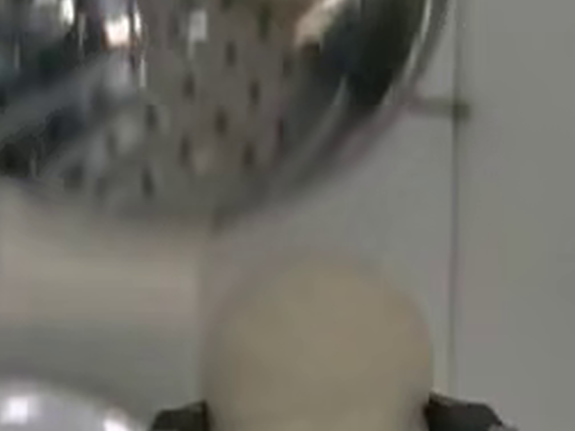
From where the camera is, is the spot at pixel <247, 17> the more distant one compared to the spot at pixel <42, 427>? Write 1 for yes and 0 for no. 0
Which object has the greater depth, the spot at pixel <484, 192> or the spot at pixel <240, 103>? Tell me briefly. Looks like the spot at pixel <484, 192>.
How much farther off is the spot at pixel <482, 119> than the spot at pixel <76, 356>? Tell me briefly. About 14.1 centimeters further away.
The spot at pixel <247, 17> to the spot at pixel <42, 427>, how far? Tell me briefly. Somewhere around 26.5 centimeters.
From where this photo was taken, how far away is the spot at pixel <28, 131>? Answer in a sentence. The camera is 33.0 centimeters from the spot at pixel <28, 131>.
Not the pixel distance, the real one: how far is the spot at pixel <240, 103> from the spot at pixel <482, 119>? Tell me briefly. About 29.2 centimeters apart.
Calculate the distance from the spot at pixel <484, 192> to the spot at pixel <76, 356>. Answer in a sentence. My estimate is 33.4 centimeters.
